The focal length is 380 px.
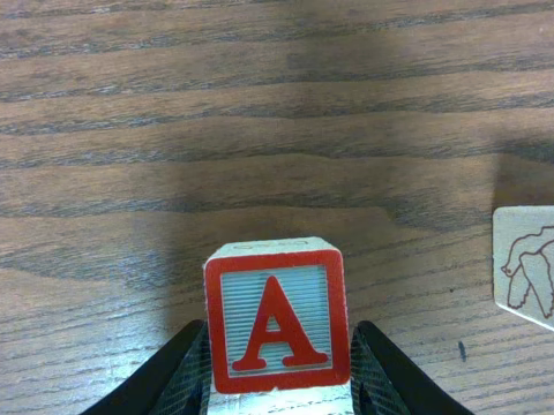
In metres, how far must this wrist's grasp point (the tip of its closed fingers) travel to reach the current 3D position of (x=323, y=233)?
0.03

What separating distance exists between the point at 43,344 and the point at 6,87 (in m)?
0.08

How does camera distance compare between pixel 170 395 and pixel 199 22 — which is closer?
pixel 170 395

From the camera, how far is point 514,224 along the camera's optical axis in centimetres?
10.1

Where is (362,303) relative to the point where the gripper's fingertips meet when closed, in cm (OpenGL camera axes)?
(2.6, 0.5, -1.5)

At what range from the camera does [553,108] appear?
11.2 centimetres

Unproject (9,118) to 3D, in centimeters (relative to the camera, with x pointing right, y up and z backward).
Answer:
(-7.7, 2.6, -10.8)

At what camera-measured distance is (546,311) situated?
8.9cm

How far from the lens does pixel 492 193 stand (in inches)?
4.39

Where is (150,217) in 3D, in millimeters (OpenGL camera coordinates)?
(-37, -3, -109)

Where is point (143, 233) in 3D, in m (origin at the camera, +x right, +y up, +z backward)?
(-0.039, -0.008, -0.109)

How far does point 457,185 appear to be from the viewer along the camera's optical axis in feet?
0.36

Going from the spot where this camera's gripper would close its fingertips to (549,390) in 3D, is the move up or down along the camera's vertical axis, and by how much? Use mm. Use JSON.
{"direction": "down", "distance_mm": 22}

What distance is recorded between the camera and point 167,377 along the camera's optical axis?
0.07m

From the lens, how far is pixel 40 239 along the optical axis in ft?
0.35

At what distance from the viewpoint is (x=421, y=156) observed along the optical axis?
0.11m

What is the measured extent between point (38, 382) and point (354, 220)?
0.340 feet

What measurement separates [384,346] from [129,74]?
9.9 cm

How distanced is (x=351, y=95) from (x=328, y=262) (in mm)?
55

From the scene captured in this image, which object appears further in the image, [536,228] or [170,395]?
[536,228]

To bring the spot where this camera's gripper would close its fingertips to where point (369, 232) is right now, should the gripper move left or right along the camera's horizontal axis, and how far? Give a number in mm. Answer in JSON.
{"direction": "right", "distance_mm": 28}

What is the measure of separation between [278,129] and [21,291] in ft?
0.29

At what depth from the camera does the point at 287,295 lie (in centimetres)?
7.9

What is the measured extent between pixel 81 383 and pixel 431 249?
11.0 cm
